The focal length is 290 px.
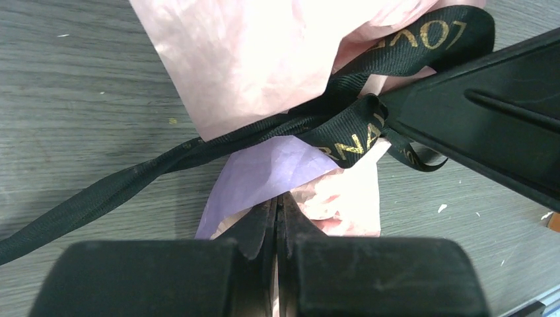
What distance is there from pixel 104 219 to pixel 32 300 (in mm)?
45

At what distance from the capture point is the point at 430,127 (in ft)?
0.350

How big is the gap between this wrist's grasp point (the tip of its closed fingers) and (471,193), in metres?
0.211

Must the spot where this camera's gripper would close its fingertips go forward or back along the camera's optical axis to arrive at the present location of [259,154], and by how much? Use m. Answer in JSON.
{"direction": "back", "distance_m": 0.031}

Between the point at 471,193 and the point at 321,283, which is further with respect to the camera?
the point at 471,193

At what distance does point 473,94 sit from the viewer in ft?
0.318

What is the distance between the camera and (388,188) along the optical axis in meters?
0.205

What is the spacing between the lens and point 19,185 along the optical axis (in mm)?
107

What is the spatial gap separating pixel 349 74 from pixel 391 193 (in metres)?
0.132

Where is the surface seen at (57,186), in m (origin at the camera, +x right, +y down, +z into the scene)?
(-0.089, 0.010, 0.113)

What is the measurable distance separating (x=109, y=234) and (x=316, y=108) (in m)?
0.108

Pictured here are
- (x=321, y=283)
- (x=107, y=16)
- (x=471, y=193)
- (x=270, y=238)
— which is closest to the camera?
(x=321, y=283)

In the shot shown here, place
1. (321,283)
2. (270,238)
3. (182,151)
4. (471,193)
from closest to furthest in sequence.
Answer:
(321,283), (270,238), (182,151), (471,193)

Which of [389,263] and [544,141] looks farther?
[544,141]

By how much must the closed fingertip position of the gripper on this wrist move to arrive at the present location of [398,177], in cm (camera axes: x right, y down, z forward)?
(8.9, -0.5, 5.7)

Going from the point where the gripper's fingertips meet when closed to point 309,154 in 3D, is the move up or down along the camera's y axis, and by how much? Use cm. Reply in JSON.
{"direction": "up", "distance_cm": 2.0}

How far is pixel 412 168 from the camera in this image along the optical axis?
0.211 metres

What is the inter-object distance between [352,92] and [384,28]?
0.079ft

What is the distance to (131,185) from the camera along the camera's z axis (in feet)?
0.403

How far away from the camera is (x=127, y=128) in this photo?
0.387 ft

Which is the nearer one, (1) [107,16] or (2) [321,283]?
(2) [321,283]

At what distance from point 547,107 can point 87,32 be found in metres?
0.155

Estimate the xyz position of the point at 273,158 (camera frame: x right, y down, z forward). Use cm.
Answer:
(-0.3, -0.1, 11.2)

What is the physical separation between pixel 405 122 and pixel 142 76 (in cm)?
10.6

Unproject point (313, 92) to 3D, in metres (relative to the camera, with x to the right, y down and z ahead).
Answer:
(0.012, -0.025, 0.105)

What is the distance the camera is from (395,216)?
8.62 inches

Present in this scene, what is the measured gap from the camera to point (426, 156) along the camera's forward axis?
0.621 feet
